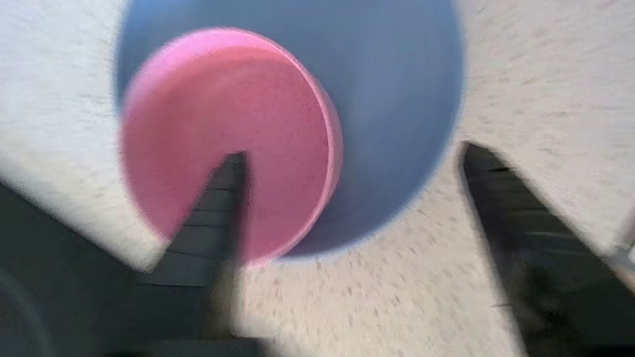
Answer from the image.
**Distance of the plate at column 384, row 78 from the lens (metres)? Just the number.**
0.218

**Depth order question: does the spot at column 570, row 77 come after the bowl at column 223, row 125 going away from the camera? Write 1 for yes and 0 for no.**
0

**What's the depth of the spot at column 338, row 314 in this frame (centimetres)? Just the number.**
23.8

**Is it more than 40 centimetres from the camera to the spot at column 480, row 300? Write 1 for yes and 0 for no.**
0

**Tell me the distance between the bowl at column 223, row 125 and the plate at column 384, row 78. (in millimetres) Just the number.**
103

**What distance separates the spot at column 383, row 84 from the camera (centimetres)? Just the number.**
21.9

